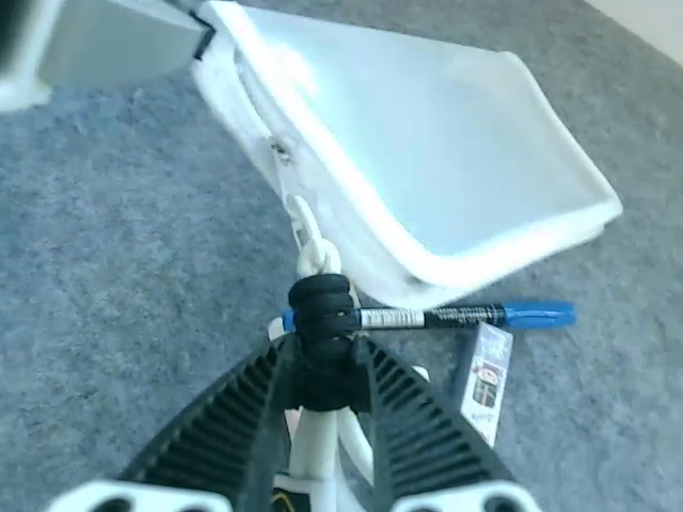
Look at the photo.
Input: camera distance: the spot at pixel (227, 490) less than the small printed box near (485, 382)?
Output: yes
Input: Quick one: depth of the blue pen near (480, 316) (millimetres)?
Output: 221 millimetres from the camera.
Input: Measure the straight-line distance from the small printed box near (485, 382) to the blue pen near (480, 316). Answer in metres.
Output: Looks like 0.032 metres.
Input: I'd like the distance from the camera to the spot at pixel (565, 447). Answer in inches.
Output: The depth is 8.2 inches.
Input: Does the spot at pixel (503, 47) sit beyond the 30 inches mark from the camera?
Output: no
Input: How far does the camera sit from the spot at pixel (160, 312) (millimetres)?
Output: It's roughly 209 millimetres from the lens.
